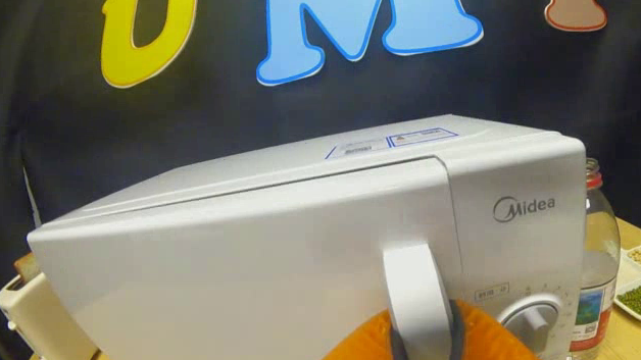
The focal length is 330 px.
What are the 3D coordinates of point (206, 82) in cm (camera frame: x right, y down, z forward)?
(-19.9, -17.8, 51.5)

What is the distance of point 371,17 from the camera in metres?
0.43

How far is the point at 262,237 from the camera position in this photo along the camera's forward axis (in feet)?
0.47

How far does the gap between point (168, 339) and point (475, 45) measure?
1.715 ft

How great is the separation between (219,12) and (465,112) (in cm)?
44.7

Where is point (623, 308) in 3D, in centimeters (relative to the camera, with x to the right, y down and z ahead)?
(29.5, 16.1, 21.3)

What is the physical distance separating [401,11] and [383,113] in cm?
17.8

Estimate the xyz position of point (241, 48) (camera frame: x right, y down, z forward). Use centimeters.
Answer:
(-14.0, -23.2, 48.9)

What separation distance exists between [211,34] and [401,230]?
1.706 feet

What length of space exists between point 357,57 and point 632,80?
1.592 feet

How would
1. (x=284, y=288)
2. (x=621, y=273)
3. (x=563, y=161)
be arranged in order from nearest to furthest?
(x=563, y=161), (x=284, y=288), (x=621, y=273)

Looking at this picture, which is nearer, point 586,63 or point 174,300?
point 174,300

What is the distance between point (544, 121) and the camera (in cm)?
42.9

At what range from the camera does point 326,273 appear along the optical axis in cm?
14.3

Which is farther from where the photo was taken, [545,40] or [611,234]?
[545,40]

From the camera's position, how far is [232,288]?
154mm

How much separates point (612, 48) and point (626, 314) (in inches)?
19.71

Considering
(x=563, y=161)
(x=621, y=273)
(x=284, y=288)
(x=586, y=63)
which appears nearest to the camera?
(x=563, y=161)

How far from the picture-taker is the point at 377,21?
17.02 inches

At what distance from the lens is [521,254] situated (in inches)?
5.07

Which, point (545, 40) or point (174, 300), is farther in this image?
point (545, 40)

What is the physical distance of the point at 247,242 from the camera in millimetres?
145

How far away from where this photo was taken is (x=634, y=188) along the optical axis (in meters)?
0.42
